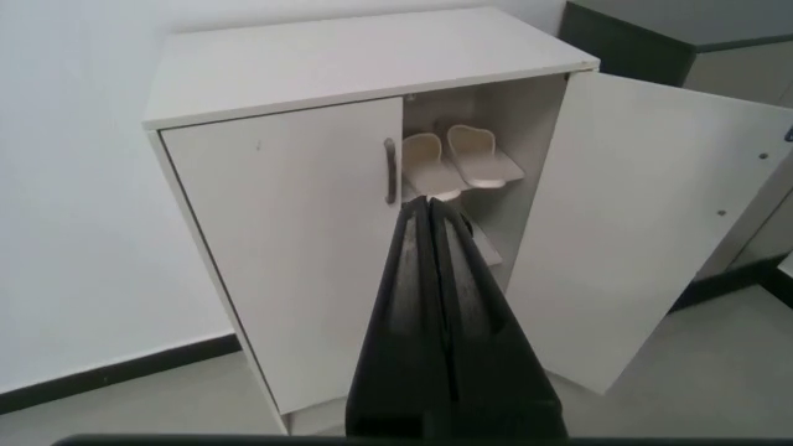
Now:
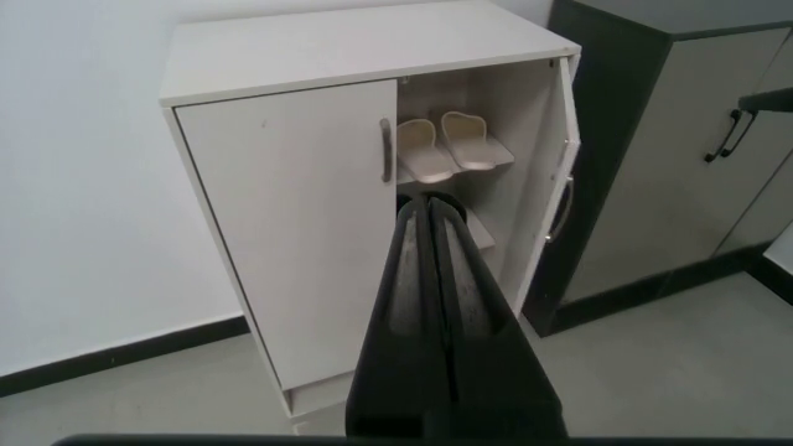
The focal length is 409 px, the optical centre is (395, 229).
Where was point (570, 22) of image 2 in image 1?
[581, 29]
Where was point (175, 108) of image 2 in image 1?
[160, 131]
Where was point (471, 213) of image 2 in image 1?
[477, 228]
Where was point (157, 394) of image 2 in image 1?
[151, 414]
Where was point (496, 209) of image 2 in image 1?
[503, 226]
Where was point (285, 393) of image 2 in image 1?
[283, 417]
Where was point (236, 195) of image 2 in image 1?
[228, 220]
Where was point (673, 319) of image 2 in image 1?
[685, 335]
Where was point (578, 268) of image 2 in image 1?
hidden
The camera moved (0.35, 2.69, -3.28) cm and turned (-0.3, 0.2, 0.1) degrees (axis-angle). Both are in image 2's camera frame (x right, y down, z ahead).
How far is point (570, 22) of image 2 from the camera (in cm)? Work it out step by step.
In image 1: (581, 29)
Lens distortion: small
Without the rotation = (581, 29) rotated by (0.3, -0.2, -0.1) degrees = (579, 26)
Parallax in x = 579 - 570 = 9 px, too small to triangulate
Depth ≈ 68.9 cm
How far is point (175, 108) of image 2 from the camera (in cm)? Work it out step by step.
In image 1: (160, 131)
Lens distortion: small
Without the rotation = (160, 131) rotated by (0.3, -0.2, -0.1) degrees = (158, 129)
Parallax in y = 129 - 108 = 21 px
Pixels from centre = 129 - 229 = -100 px
Depth = (focal length × move down - pixels from centre × move ahead) / parallax = (409 × 2.69 - (-100) × (-3.28)) / 21 = (1100.21 - 328) / 21 = 772.21 / 21 = 36.8 cm
